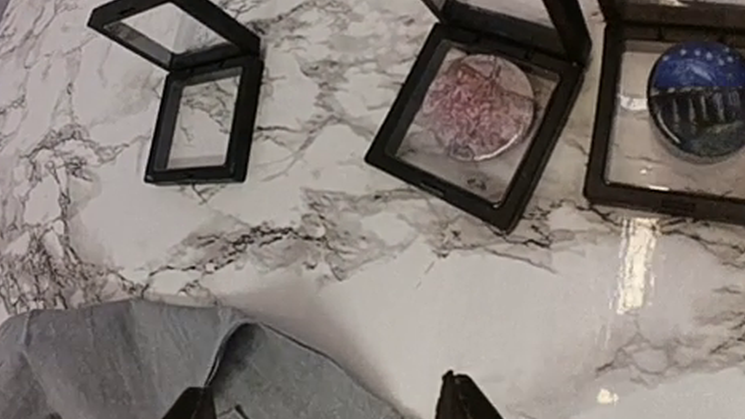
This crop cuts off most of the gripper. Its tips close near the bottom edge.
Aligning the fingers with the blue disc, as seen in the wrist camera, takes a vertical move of 3.4 cm up.
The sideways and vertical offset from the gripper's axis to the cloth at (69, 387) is 13.1 cm to the left and 14.4 cm down.
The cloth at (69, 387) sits 25.1 cm from the camera.
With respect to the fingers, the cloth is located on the left.
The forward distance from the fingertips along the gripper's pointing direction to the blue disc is 8.7 cm.
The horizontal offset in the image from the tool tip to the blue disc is 13.4 cm to the right.
